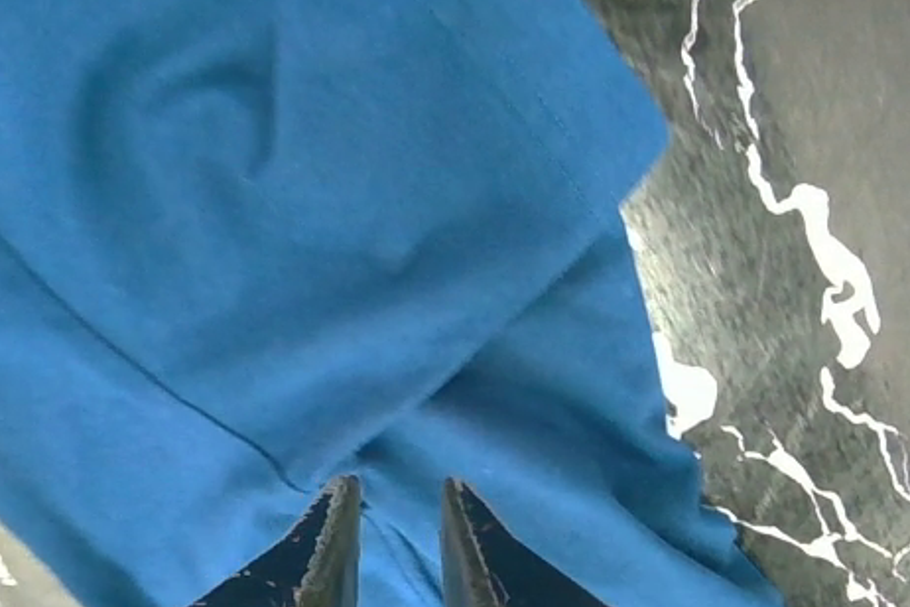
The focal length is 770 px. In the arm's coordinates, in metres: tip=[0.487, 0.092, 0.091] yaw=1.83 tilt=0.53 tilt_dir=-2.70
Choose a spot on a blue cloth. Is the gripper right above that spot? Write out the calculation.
Blue cloth: pixel (197, 215)
Spot straight below the gripper: (422, 395)
Gap right in the picture ~ -0.057 m
Gap up in the picture ~ 0.046 m
Picture right, in the arm's axes = (cos(yaw), sin(yaw)) = (cos(1.83), sin(1.83)) = (-0.256, 0.967)
Picture up, in the arm's axes = (-sin(yaw), cos(yaw)) = (-0.967, -0.256)
Move = gap right * picture right + gap up * picture up = -0.057 * (-0.256, 0.967) + 0.046 * (-0.967, -0.256) = (-0.030, -0.067) m
Target = tip + move = (0.487, 0.092) + (-0.030, -0.067) = (0.457, 0.025) m
Length of the move = sqrt((-0.030)**2 + (-0.067)**2) = 0.073 m
Lined up (within 0.02 m)? 0.073 >= 0.02, so no
